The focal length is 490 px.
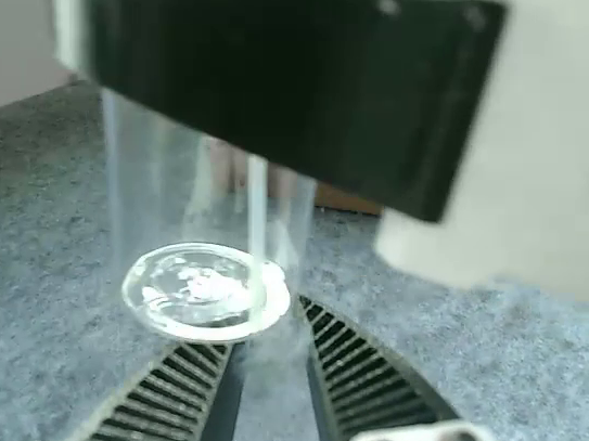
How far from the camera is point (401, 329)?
253 millimetres

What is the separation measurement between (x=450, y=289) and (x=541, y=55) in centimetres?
24.7

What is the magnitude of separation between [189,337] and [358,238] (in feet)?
0.675

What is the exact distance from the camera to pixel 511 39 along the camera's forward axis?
0.044 meters

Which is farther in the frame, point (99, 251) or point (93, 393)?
point (99, 251)

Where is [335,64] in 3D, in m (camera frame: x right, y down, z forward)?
(0.004, -0.015, 0.047)

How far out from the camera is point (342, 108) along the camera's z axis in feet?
0.160

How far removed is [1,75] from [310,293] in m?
0.336

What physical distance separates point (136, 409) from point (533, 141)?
0.266ft

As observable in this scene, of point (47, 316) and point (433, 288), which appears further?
point (433, 288)

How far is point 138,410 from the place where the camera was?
0.091 m

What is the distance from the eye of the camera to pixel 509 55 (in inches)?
1.74

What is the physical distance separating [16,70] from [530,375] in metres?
0.443

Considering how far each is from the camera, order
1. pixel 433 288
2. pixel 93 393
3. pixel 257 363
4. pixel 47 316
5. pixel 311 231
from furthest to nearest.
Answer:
pixel 311 231 > pixel 433 288 > pixel 47 316 > pixel 93 393 > pixel 257 363

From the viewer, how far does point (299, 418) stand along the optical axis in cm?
21.4

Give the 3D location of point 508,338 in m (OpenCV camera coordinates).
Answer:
(0.108, 0.060, 0.251)

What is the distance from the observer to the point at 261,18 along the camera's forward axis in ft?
0.158

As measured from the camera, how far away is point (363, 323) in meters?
0.255

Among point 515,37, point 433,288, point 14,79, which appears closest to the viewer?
point 515,37

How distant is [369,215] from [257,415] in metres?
0.151

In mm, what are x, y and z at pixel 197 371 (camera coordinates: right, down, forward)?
(-20, 32, 102)

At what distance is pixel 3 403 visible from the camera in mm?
214
